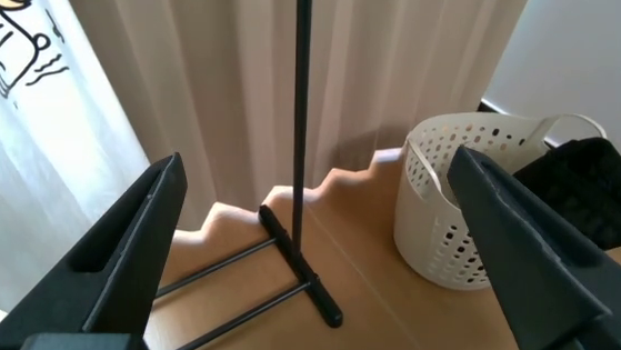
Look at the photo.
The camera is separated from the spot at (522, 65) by 1.304m.
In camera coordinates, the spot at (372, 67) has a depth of 0.990m.
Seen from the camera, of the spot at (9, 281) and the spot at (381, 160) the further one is the spot at (381, 160).
